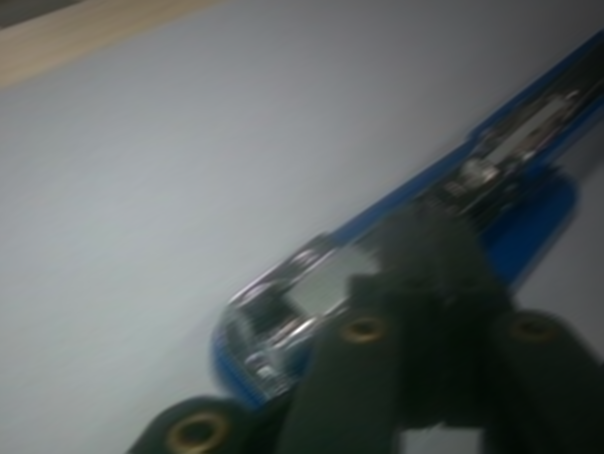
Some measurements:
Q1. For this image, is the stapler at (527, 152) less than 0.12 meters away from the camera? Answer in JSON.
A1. {"estimate": false}

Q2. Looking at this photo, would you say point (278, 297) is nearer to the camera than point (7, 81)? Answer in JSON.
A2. {"estimate": true}

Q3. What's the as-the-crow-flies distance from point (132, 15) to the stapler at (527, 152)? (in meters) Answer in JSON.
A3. {"estimate_m": 0.280}

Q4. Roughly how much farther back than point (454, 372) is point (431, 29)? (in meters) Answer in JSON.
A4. {"estimate_m": 0.192}

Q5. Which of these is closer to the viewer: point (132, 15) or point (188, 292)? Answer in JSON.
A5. {"estimate": "point (188, 292)"}

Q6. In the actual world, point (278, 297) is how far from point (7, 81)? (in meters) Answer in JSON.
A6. {"estimate_m": 0.254}

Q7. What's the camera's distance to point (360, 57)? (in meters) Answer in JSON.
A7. {"estimate_m": 0.255}

